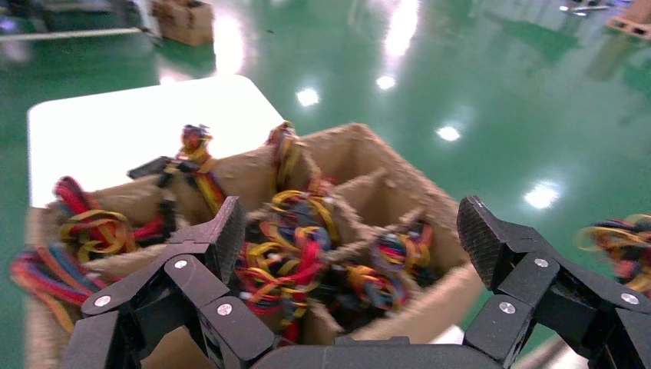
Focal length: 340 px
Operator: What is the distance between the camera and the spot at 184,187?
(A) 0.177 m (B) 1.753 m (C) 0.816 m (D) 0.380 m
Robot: (D)
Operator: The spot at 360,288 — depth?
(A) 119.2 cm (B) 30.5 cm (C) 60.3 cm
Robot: (B)
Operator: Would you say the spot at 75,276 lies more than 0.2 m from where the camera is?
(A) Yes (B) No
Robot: (A)
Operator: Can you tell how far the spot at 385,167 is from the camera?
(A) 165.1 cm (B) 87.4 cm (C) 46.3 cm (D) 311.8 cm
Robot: (C)
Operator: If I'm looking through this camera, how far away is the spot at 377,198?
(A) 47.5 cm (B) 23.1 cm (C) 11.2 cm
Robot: (A)
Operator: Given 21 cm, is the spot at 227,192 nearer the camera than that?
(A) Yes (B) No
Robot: (B)
